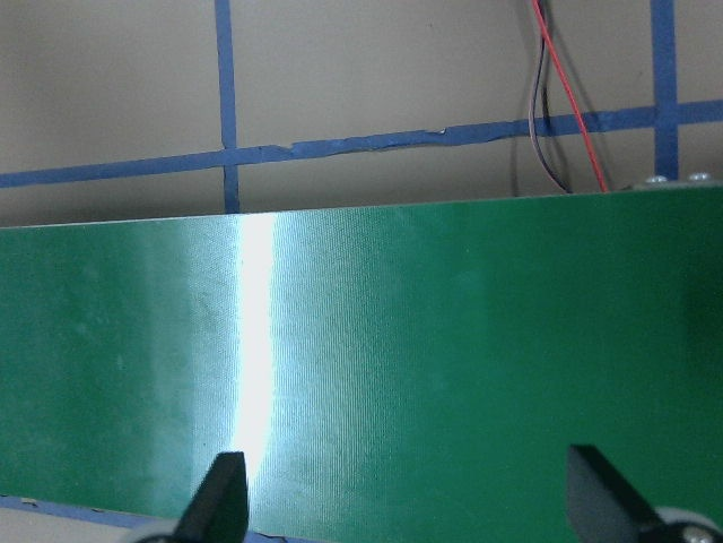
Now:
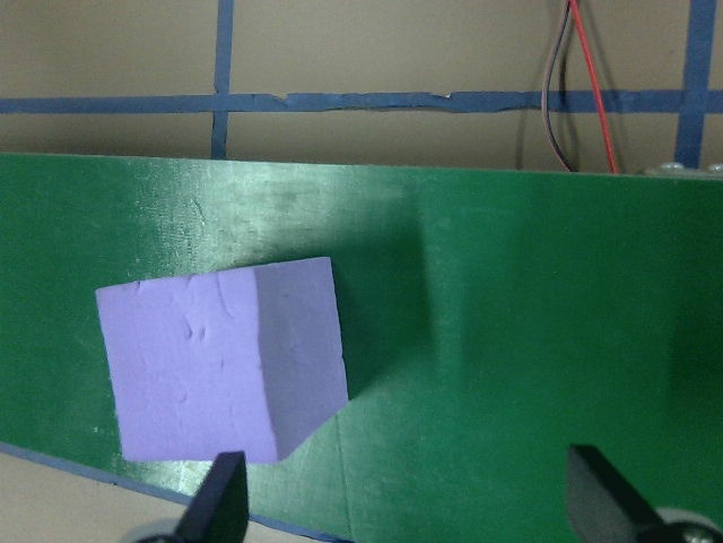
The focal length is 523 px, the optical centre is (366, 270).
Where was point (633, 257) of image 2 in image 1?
[633, 264]
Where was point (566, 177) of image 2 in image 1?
[565, 199]
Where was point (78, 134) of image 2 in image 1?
[94, 199]
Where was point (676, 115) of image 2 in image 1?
[652, 129]
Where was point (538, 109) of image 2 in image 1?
[526, 135]
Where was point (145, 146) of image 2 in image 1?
[160, 204]
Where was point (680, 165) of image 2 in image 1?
[664, 178]
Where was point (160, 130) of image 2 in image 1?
[174, 188]
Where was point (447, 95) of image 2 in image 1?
[442, 131]
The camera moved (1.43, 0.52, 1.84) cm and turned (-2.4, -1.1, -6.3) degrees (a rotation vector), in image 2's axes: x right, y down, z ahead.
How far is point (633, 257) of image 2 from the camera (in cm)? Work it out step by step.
In image 1: (633, 264)
Lens distortion: small
Corrected for the turn = (633, 264) rotated by (2.4, 1.1, 6.3) degrees = (646, 272)
Disparity in y = 272 - 257 = 15 px
Pixels from centre = 272 - 270 = 2 px
Depth = (focal length * move down - pixels from centre * move ahead) / disparity = (523 * 0.52 - 2 * 1.84) / 15 = (271.96 - 3.68) / 15 = 268.28 / 15 = 17.9 cm
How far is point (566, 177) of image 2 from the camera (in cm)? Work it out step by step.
In image 1: (565, 199)
Lens distortion: small
Corrected for the turn = (565, 199) rotated by (2.4, 1.1, 6.3) degrees = (586, 199)
Disparity in y = 199 - 177 = 22 px
Pixels from centre = 199 - 270 = -71 px
Depth = (focal length * move down - pixels from centre * move ahead) / disparity = (523 * 0.52 - (-71) * 1.84) / 22 = (271.96 - (-130.64)) / 22 = 402.6 / 22 = 18.3 cm
